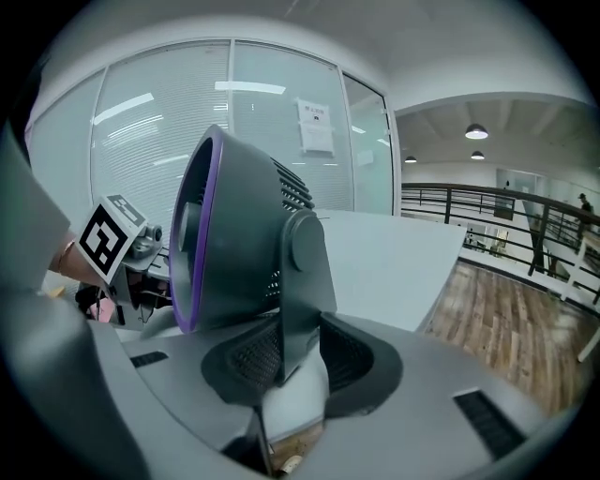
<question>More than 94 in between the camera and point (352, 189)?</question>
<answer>Nope</answer>
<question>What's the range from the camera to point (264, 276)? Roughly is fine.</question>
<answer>3 in</answer>
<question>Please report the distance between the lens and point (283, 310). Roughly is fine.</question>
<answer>3 in</answer>
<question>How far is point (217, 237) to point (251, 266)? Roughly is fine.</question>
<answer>1 in</answer>
